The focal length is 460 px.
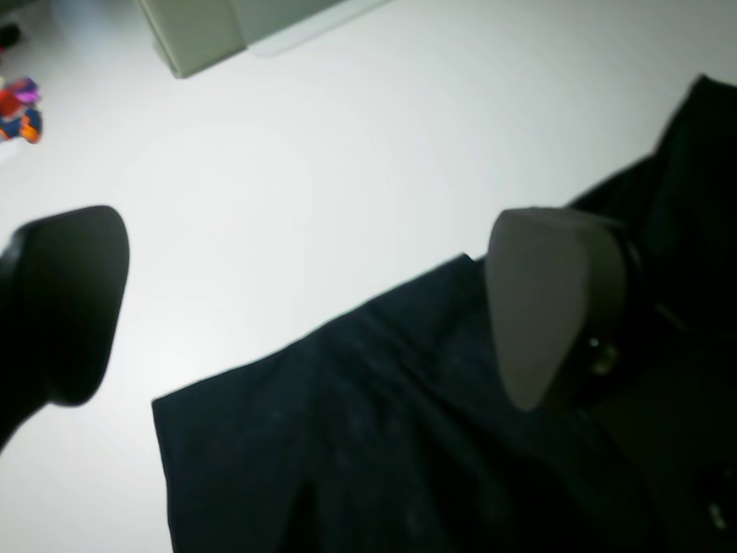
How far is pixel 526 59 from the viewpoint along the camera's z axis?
0.401 meters

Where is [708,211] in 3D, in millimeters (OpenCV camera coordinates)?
(187, -36, 274)

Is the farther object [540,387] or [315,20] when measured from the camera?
[315,20]

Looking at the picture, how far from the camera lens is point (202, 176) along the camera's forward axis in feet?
1.354

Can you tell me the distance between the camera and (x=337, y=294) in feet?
0.981

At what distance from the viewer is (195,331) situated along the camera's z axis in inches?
12.12

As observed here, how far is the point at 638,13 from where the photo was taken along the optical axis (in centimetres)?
40.7

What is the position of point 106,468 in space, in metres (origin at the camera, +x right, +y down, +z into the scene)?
(-0.159, 0.117, 0.262)

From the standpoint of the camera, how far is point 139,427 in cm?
27.4

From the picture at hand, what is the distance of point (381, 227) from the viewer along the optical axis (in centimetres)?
32.4

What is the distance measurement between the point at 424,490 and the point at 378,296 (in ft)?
0.368

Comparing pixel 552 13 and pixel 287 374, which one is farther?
pixel 552 13

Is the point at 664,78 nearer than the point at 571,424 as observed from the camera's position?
No

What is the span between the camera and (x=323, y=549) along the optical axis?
0.697ft

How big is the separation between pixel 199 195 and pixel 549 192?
28.0cm

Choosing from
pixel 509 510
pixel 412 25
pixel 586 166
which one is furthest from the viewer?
pixel 412 25

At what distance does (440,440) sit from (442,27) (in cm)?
40.2

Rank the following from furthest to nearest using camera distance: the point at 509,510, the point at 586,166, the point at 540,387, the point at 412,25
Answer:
the point at 412,25 > the point at 586,166 > the point at 509,510 > the point at 540,387

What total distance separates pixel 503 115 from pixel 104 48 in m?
0.636

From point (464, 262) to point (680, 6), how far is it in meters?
0.313

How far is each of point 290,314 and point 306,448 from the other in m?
0.089

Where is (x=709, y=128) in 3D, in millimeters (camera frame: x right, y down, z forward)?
(210, -91, 306)

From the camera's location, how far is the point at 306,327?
0.289 meters
